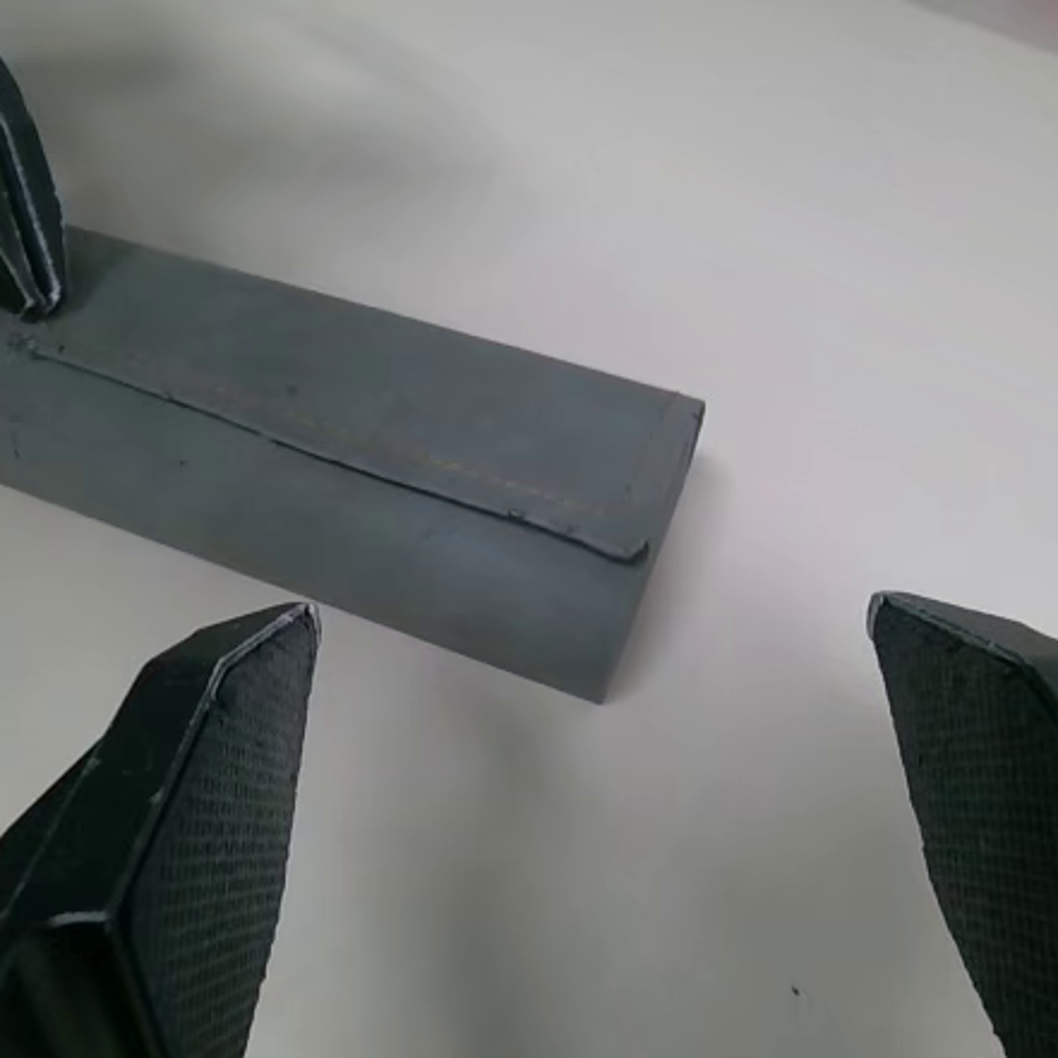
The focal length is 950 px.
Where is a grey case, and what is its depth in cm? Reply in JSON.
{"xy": [471, 493], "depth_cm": 16.2}
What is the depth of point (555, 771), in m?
0.161
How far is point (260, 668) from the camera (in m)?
0.083
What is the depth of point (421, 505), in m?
0.165
